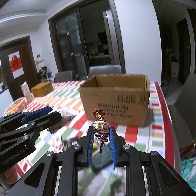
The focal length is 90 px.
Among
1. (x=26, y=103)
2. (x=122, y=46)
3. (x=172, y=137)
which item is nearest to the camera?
(x=172, y=137)

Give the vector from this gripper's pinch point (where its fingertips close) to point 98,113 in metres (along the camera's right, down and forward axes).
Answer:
(-0.006, -0.022, 0.009)

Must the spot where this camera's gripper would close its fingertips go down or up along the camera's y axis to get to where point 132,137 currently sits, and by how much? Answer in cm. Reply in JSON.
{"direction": "down", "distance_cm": 8.3}

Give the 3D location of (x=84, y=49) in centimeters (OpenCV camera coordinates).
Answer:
(-25.5, -94.9, 162.1)

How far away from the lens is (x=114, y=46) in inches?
56.45

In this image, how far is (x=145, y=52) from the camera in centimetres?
113.9

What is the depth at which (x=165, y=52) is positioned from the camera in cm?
270.6

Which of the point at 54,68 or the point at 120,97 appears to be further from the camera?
the point at 54,68

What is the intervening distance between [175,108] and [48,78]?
100.72 inches

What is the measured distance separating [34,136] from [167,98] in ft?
7.160

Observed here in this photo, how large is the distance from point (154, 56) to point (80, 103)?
1281 millimetres

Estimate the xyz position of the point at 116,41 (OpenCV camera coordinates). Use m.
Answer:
(0.301, -0.942, 1.312)

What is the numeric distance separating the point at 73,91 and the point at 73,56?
4.736 feet

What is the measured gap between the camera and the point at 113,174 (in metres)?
0.177

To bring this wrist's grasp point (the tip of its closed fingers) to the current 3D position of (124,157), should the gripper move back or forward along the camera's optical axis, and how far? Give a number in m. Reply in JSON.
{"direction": "back", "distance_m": 0.063}

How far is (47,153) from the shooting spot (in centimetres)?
6.1

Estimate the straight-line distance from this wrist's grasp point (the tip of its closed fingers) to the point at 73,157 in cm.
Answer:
7.1

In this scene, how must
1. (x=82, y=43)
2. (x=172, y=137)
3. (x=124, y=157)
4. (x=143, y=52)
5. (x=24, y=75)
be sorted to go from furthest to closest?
(x=24, y=75) → (x=82, y=43) → (x=143, y=52) → (x=172, y=137) → (x=124, y=157)

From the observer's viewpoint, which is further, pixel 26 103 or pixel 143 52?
pixel 143 52

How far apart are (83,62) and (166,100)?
1.893 metres

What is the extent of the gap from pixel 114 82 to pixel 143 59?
1136mm

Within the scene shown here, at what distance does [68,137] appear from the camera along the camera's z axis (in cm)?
31.9

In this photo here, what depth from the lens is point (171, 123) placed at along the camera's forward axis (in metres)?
0.269

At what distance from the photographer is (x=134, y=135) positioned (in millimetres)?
279

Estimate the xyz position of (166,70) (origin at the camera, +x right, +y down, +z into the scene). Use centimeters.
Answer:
(268.7, -113.2, 283.0)

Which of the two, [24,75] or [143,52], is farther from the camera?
[24,75]

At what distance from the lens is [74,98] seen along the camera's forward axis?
60.9 cm
